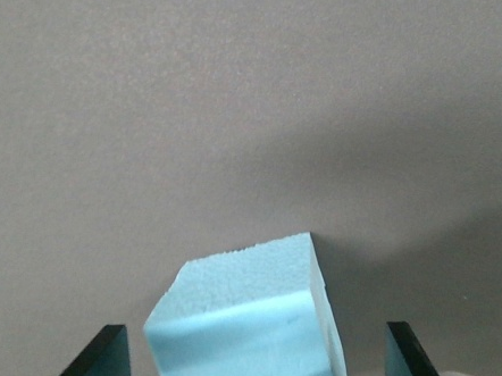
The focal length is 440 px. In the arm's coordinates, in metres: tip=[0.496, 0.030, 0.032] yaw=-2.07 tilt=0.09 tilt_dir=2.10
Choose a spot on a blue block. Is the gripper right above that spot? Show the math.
Blue block: at (243, 339)
Going straight down, the gripper lands at: (258, 351)
Error right in the image ≈ 0.000 m
Error up in the image ≈ 0.021 m
Image right, in the arm's axes = (cos(yaw), sin(yaw)) = (cos(-2.07), sin(-2.07)) = (-0.479, -0.878)
Image up, in the arm's axes = (-sin(yaw), cos(yaw)) = (0.878, -0.479)
Move = error right · image right + error up · image up = 0.000 · (-0.479, -0.878) + 0.021 · (0.878, -0.479) = (0.018, -0.010) m
New position = tip + move = (0.496, 0.030) + (0.018, -0.010) = (0.514, 0.020) m
Length of the move = √(0.018² + (-0.010)²) = 0.021 m
Lined up (within 0.02 m)? 0.021 ≥ 0.02, so no
